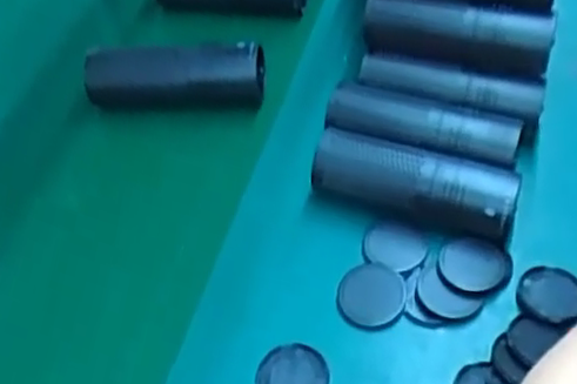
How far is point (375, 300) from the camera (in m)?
0.574
